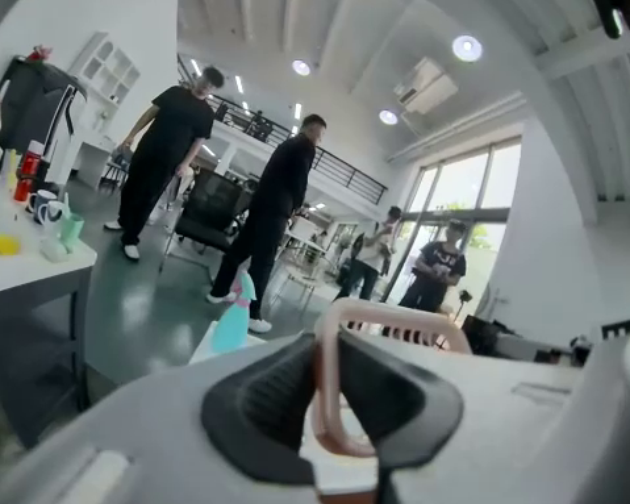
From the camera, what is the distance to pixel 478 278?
111.86 inches

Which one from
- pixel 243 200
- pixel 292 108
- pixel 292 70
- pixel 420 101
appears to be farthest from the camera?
pixel 292 108

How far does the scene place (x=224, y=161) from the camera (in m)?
5.38

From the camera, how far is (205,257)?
7.453 feet

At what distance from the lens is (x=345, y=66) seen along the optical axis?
4682 millimetres

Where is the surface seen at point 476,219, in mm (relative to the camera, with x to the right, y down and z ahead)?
(3186, -599, 3217)

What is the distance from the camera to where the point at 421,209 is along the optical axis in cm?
518.6

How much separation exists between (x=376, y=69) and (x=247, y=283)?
6770 mm

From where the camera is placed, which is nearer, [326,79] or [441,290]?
[441,290]

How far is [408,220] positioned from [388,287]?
211.7 centimetres

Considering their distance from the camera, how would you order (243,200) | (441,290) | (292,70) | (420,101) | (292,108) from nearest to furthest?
(441,290)
(243,200)
(420,101)
(292,70)
(292,108)

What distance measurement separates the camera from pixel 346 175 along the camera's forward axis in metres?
6.53

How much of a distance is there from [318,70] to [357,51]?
1.53m

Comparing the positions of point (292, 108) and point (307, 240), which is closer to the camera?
point (307, 240)

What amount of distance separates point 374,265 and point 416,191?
15.394 feet

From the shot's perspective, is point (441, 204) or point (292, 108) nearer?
point (441, 204)

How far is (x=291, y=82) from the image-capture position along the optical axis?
5566 millimetres

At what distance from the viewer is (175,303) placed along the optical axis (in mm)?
1211

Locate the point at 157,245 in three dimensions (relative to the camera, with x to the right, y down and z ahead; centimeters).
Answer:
(-169.4, -4.4, 181.9)

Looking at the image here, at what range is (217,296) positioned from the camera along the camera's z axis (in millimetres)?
1517

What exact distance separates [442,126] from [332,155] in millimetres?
3548

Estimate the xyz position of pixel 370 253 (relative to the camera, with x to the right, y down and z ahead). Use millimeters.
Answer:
(703, 21, 2473)

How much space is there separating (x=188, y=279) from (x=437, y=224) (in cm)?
504.7
